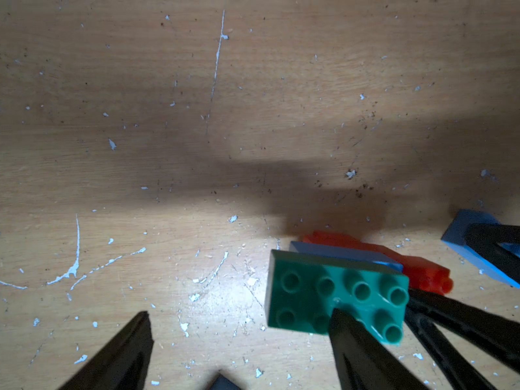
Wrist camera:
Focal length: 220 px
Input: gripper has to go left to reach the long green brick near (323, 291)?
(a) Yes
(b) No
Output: (b) No
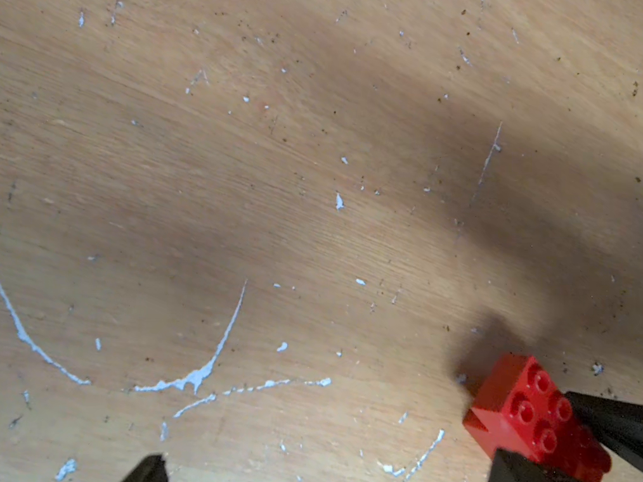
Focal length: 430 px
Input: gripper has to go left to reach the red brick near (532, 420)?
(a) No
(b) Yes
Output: (a) No
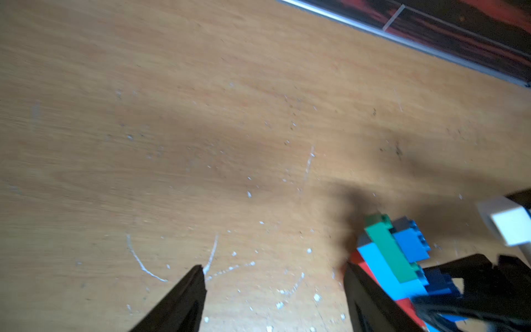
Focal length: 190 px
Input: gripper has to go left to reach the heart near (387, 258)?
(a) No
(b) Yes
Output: (a) No
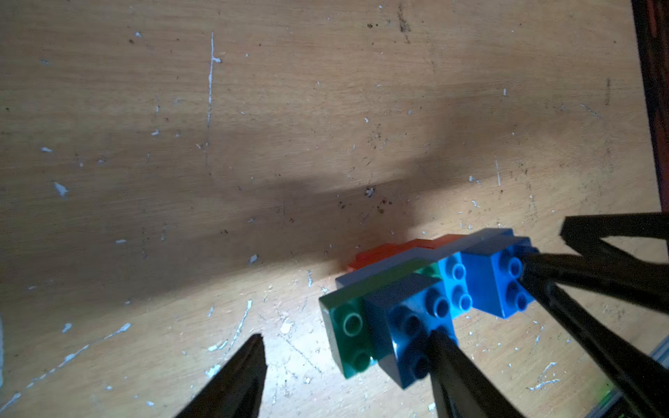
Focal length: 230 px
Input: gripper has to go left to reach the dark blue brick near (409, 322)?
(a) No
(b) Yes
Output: (a) No
